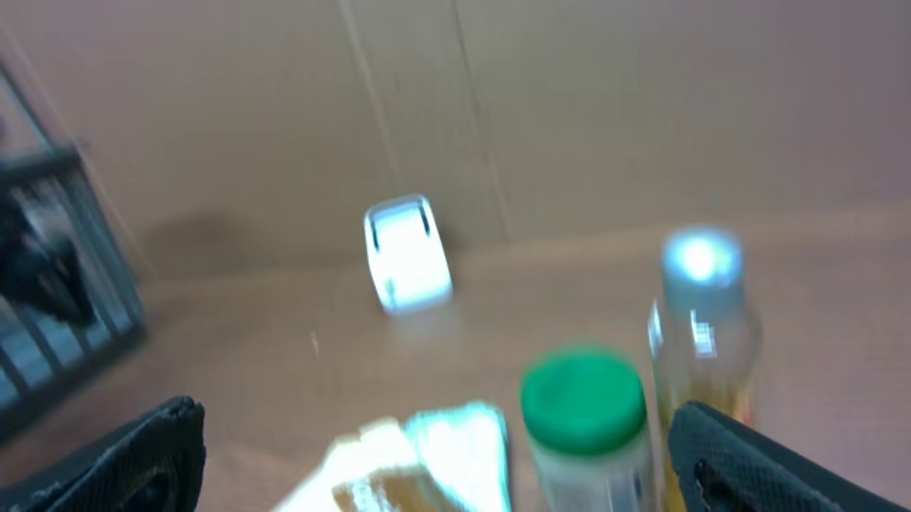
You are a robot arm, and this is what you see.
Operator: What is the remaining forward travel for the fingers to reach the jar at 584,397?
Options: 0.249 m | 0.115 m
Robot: 0.115 m
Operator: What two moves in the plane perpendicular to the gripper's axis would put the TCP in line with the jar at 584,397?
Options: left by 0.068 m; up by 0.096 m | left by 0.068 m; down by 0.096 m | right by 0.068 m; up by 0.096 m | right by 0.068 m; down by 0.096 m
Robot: right by 0.068 m; down by 0.096 m
